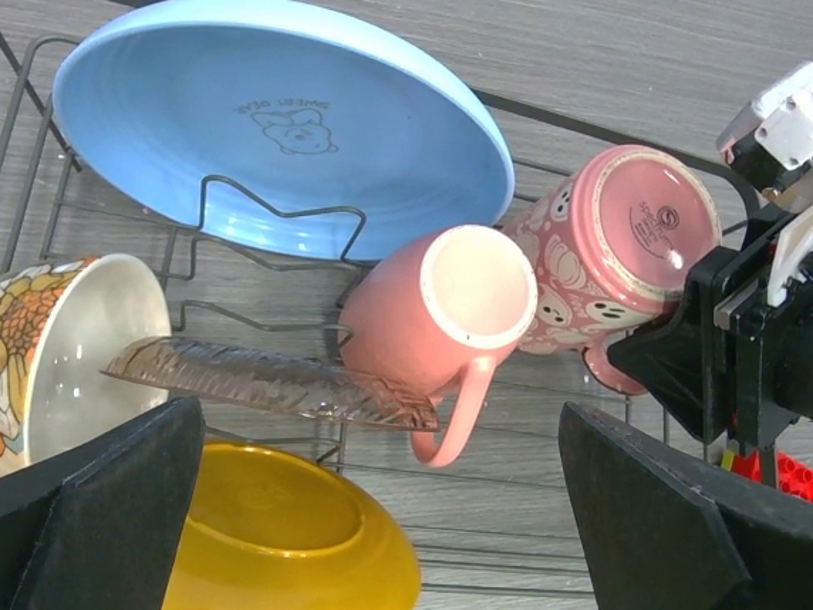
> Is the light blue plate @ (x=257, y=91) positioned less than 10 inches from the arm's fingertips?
yep
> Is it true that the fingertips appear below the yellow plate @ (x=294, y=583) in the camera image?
nope
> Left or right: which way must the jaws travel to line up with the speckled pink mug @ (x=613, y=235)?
right
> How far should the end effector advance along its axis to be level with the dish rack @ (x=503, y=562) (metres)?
0.06
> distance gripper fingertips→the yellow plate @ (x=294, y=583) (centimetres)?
10
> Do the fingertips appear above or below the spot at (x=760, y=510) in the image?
above
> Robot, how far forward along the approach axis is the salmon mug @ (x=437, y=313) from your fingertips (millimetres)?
96
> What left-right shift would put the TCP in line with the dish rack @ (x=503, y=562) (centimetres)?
right by 7
